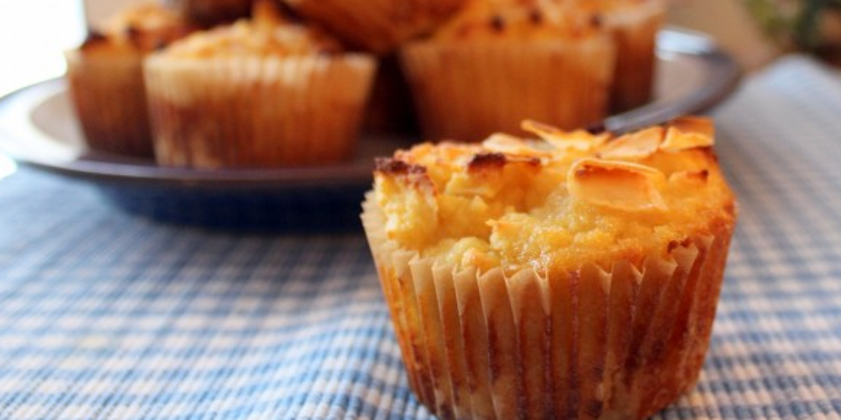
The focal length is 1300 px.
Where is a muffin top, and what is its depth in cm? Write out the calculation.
Location: (556, 196)
Endpoints: (379, 207), (727, 187)
Size in the image = sqrt((727 - 379)^2 + (207 - 187)^2) = 349 px
Real size ≈ 6.7 cm
Distance = focal length * real size / size in the image = 1300 * 6.7 / 349 = 25.0 cm
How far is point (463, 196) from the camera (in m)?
0.25
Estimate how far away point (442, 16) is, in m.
0.38
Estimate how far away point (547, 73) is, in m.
0.38
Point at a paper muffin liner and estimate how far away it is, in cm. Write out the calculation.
Location: (258, 110)
Endpoints: (151, 113), (362, 105)
Size in the image = sqrt((362 - 151)^2 + (113 - 105)^2) = 211 px
Real size ≈ 6.0 cm
Distance = focal length * real size / size in the image = 1300 * 6.0 / 211 = 37.0 cm
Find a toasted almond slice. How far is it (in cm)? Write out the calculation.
Location: (617, 184)
Endpoints: (568, 175), (659, 191)
Size in the image = sqrt((659 - 568)^2 + (191 - 175)^2) = 92 px
Real size ≈ 1.7 cm
Distance = focal length * real size / size in the image = 1300 * 1.7 / 92 = 24.0 cm
